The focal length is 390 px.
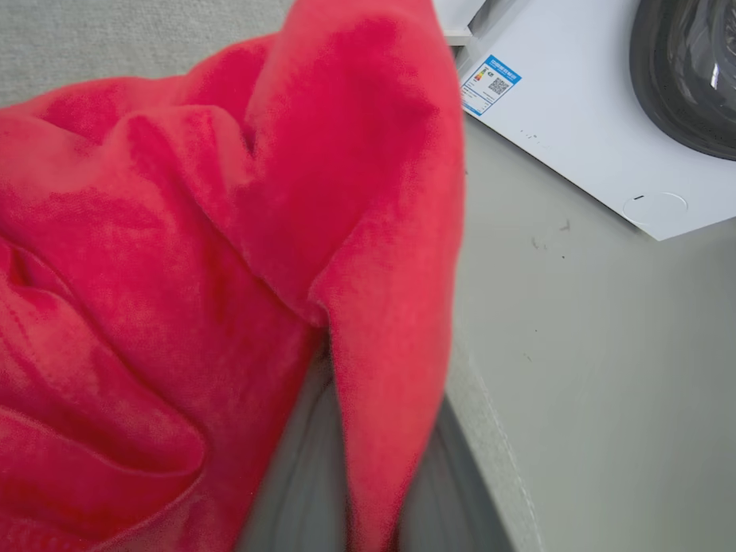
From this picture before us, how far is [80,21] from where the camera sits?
0.148 m

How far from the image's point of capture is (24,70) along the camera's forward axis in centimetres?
13.3

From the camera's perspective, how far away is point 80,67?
5.58 inches

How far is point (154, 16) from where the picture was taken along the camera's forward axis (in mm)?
166

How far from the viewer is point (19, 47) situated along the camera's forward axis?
13.4 centimetres

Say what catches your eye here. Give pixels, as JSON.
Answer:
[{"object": "pale floor", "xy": [613, 352]}, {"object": "garment", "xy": [97, 271]}, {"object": "white washing machine", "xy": [575, 137]}]

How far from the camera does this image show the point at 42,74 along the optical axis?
13.5 centimetres

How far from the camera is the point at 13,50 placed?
13.3 centimetres
